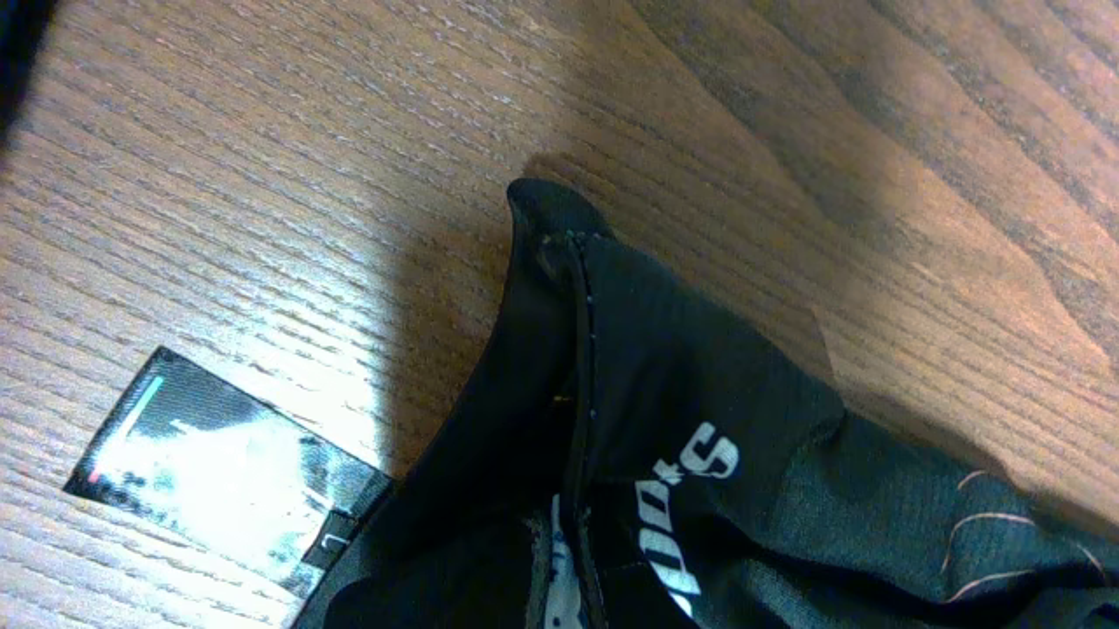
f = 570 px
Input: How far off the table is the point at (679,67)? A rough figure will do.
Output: 0 inches
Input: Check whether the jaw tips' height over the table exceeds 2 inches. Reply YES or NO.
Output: NO
